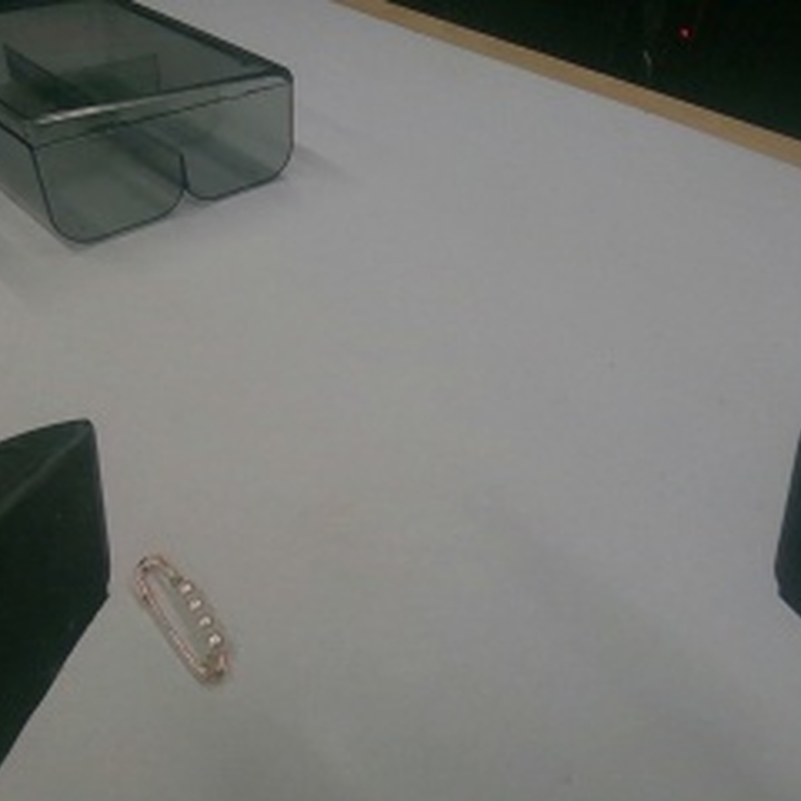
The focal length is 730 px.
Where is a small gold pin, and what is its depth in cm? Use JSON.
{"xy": [188, 619], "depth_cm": 17.5}
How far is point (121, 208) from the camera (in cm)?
30.7
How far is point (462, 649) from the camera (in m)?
0.172
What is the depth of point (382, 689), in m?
0.164
